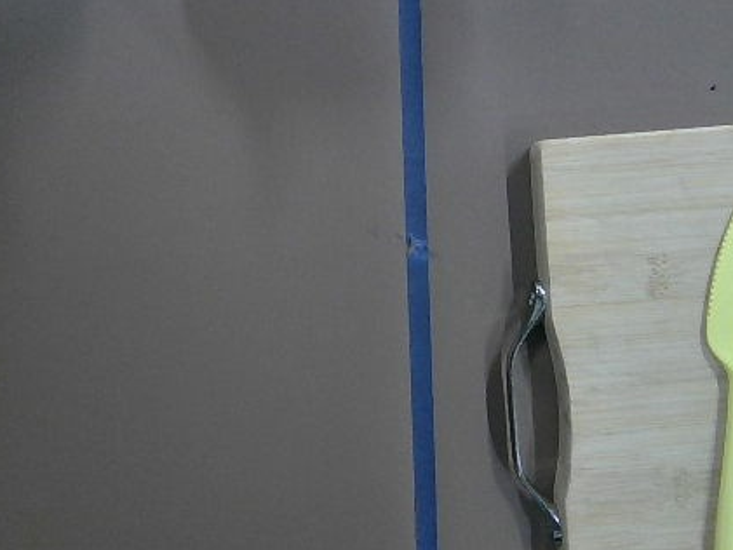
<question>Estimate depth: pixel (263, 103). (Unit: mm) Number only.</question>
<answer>362</answer>
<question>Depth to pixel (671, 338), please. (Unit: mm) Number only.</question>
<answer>357</answer>
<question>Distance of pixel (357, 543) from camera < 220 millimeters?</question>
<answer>No.</answer>
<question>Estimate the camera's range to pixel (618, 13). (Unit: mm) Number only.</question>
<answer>362</answer>
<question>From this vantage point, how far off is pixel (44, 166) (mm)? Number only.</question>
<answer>361</answer>
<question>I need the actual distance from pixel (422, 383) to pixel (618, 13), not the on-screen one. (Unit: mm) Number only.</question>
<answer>190</answer>
